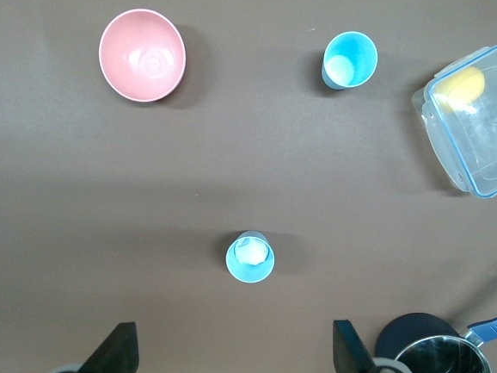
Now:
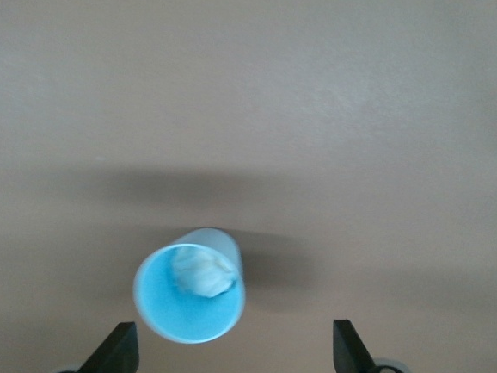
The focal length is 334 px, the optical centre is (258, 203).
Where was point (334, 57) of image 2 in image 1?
[317, 146]
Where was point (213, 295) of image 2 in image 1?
[257, 263]
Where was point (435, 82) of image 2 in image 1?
[366, 158]
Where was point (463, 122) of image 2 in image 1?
[380, 177]
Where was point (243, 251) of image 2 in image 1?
[271, 242]
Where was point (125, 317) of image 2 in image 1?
[206, 278]
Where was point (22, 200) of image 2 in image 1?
[155, 215]
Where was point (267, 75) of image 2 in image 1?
[284, 154]
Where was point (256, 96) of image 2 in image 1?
[278, 164]
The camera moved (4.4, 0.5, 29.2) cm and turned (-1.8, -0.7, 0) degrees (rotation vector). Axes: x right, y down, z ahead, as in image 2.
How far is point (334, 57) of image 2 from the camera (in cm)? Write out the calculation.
Match in image 1: (317, 146)
Lens distortion: small
With the camera's turn undone = (317, 146) rotated by (1.8, 0.7, 0) degrees = (322, 135)
Disparity in y = 135 - 57 = 78 px
Pixels from centre = 135 - 203 = -68 px
Depth = (focal length · move down - pixels from centre · move ahead) / disparity = (334 · 0.5 - (-68) · 29.2) / 78 = (167 - (-1985.6)) / 78 = 2152.6 / 78 = 27.6 cm
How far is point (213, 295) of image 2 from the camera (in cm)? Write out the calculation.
Match in image 1: (257, 263)
Lens distortion: small
With the camera's turn undone = (257, 263) rotated by (1.8, 0.7, 0) degrees = (261, 252)
Disparity in x = 261 - 213 = 48 px
Pixels from centre = 261 - 258 = 3 px
Depth = (focal length · move right - pixels from centre · move ahead) / disparity = (334 · 4.4 - 3 · 29.2) / 48 = (1469.6 - 87.6) / 48 = 1382 / 48 = 28.8 cm
